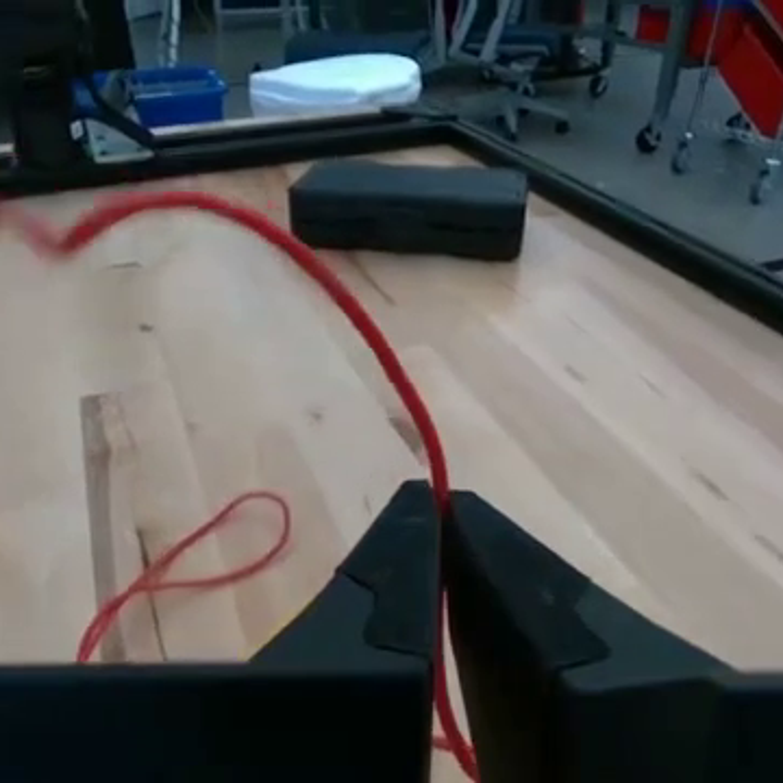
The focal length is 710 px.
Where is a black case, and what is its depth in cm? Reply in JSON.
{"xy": [364, 205], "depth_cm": 46.4}
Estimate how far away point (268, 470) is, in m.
0.295
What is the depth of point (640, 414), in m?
0.324
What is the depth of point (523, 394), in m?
0.338
